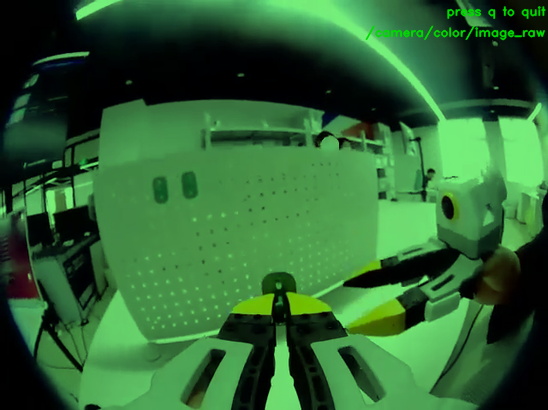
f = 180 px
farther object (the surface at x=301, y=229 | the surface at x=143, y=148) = the surface at x=143, y=148
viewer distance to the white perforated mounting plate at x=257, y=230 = 34.3 centimeters
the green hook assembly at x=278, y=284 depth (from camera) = 11.5 centimeters
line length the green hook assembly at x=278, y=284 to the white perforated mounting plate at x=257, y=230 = 23.0 centimeters
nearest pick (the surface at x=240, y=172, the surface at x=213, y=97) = the surface at x=240, y=172
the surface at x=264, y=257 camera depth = 35.5 centimeters
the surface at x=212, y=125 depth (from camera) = 199.9 centimeters
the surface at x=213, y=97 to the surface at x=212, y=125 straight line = 88.9 centimeters
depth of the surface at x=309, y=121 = 263.8 centimeters
